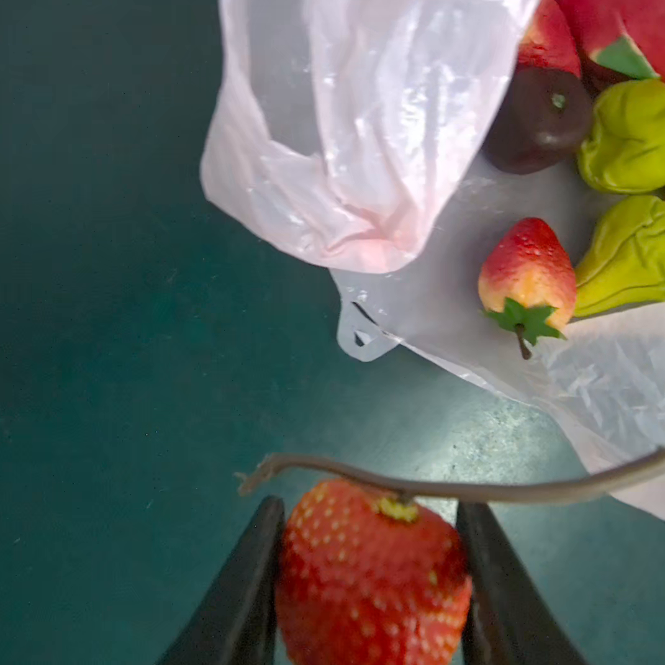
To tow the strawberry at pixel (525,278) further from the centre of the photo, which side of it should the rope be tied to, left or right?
right
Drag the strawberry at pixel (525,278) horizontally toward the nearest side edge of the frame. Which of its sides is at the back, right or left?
left
